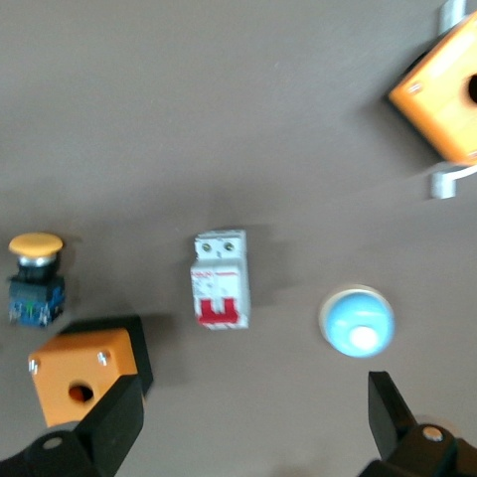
**Say how the jaws should travel, in their own frame, to arrive at the breaker located at (x=220, y=268). Measure in centimetres. Just the number. Positive means right and down and forward.**
-3.3, -2.4, 12.9

